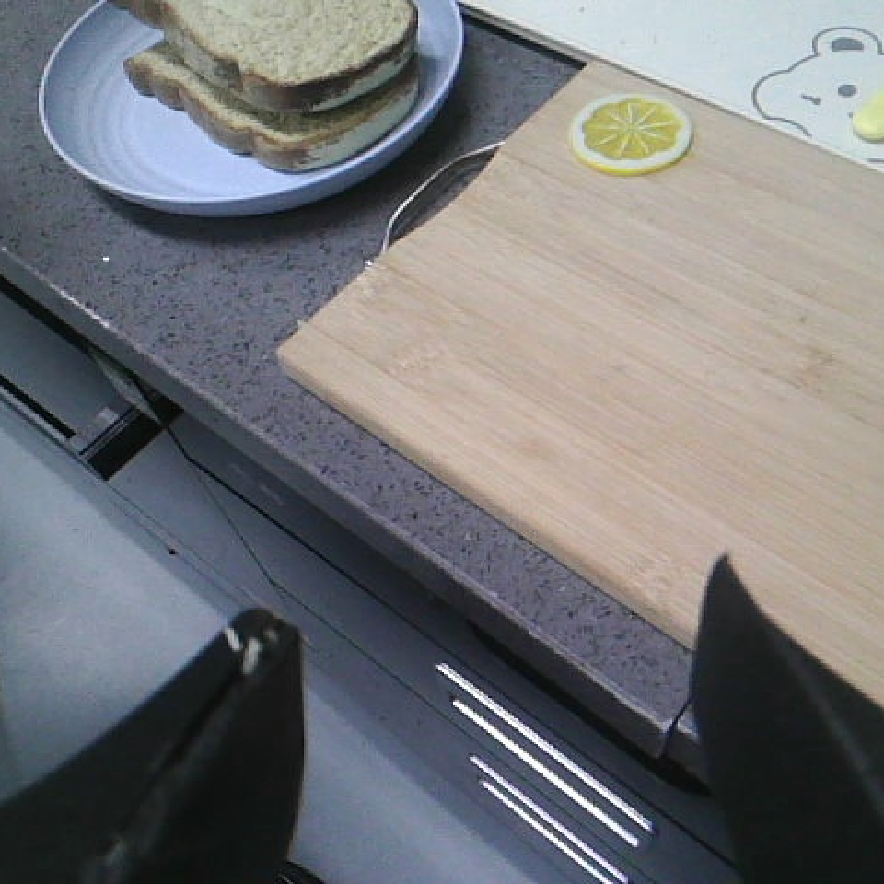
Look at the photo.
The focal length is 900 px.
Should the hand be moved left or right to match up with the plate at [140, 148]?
Left.
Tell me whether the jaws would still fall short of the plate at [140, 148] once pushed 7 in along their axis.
Yes.
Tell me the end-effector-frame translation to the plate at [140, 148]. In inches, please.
7.2 in to the left, then 1.4 in up, then 16.0 in forward.
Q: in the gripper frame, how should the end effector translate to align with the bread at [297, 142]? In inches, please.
3.6 in to the left, then 1.6 in up.
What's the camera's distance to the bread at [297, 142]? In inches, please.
17.7 in.
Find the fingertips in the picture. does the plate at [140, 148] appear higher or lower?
Higher.
